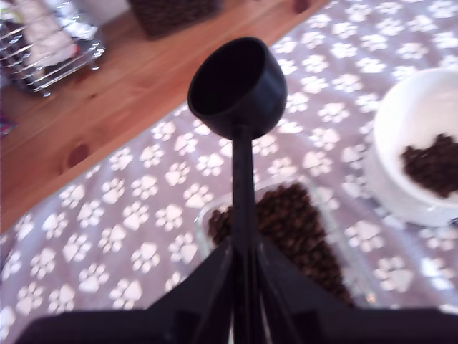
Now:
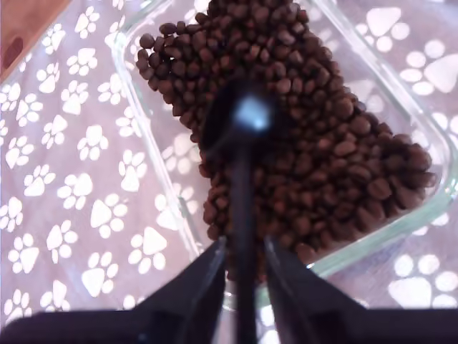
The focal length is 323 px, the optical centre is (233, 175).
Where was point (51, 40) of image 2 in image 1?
[118, 159]
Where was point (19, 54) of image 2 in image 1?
[85, 159]
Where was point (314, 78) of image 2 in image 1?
[322, 270]
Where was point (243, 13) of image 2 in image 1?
[283, 216]
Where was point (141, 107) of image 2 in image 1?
[189, 239]
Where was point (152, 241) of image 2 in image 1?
out of view
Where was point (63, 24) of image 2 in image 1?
[131, 150]
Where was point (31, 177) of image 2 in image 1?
[86, 273]
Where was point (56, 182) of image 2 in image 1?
[109, 283]
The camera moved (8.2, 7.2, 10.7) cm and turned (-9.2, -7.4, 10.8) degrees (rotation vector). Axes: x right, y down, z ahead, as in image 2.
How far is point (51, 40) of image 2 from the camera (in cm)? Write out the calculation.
In image 1: (118, 159)
Lens distortion: small
Corrected for the turn = (118, 159) rotated by (9.2, 7.4, -10.8) degrees = (156, 126)
Parallax in x = 156 - 51 = 105 px
Pixels from centre = 156 - 233 = -77 px
Depth = (focal length * move right - pixels from centre * move ahead) / parallax = (323 * 8.2 - (-77) * 10.7) / 105 = (2648.6 - (-823.9)) / 105 = 3472.5 / 105 = 33.1 cm
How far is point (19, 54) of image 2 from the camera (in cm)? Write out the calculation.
In image 1: (85, 159)
Lens distortion: small
Corrected for the turn = (85, 159) rotated by (9.2, 7.4, -10.8) degrees = (126, 132)
Parallax in x = 126 - 19 = 107 px
Pixels from centre = 126 - 233 = -107 px
Depth = (focal length * move right - pixels from centre * move ahead) / parallax = (323 * 8.2 - (-107) * 10.7) / 107 = (2648.6 - (-1144.9)) / 107 = 3793.5 / 107 = 35.5 cm
